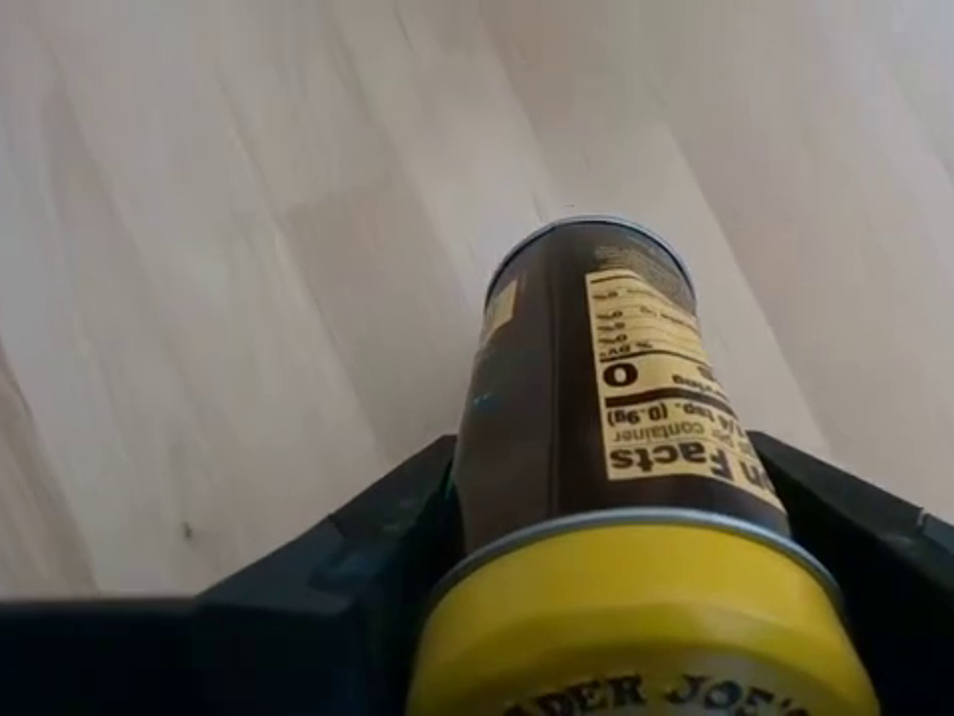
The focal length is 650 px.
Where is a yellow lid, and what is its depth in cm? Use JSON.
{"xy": [646, 617], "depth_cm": 5.4}
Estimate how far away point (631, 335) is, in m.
0.091
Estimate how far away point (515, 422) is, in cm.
8.1
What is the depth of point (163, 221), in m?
0.211
